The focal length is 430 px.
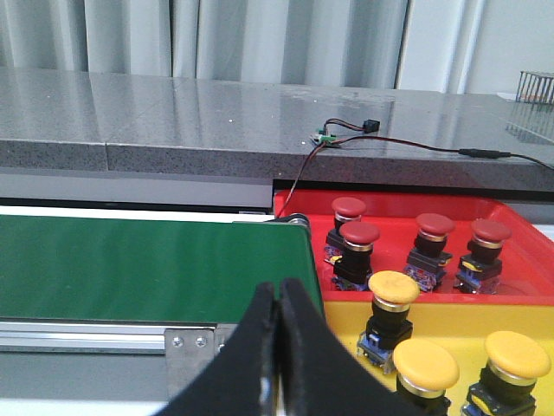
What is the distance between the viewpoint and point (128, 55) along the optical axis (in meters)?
1.20

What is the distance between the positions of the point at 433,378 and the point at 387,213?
378 mm

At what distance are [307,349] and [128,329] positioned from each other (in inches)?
9.45

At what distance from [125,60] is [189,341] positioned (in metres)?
1.10

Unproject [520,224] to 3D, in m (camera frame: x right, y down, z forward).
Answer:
(0.312, 0.033, 0.545)

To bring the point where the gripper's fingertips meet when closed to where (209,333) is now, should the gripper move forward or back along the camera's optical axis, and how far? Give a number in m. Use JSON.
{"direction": "forward", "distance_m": 0.171}

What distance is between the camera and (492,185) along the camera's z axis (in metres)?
0.59

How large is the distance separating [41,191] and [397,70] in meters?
1.00

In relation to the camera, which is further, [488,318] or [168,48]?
[168,48]

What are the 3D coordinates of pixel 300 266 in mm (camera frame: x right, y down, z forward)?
(23, 58, 362)

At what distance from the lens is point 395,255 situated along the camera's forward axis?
0.51m

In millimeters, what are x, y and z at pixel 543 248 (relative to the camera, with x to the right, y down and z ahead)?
(311, 58, 497)

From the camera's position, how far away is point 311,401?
0.205ft

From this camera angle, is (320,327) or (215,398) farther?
(320,327)

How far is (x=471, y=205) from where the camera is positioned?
609 mm

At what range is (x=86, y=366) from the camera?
11.86 inches

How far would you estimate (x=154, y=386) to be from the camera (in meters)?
0.31

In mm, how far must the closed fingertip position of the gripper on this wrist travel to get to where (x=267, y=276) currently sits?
232

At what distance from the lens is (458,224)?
60.1cm

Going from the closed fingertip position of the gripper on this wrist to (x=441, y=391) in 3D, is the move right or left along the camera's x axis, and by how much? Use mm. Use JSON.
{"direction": "right", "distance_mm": 93}

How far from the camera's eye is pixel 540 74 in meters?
1.01

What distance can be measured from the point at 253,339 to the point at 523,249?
0.54 meters

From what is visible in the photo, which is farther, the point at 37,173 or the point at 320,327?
the point at 37,173

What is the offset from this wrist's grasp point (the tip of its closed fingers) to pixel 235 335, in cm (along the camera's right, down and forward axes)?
(-1.1, -0.5, -3.2)

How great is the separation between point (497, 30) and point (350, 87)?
42.1 centimetres

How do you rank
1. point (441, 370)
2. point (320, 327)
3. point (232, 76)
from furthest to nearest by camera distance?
point (232, 76) → point (441, 370) → point (320, 327)

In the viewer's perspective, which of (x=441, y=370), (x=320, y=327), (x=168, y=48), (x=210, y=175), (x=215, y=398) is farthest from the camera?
(x=168, y=48)
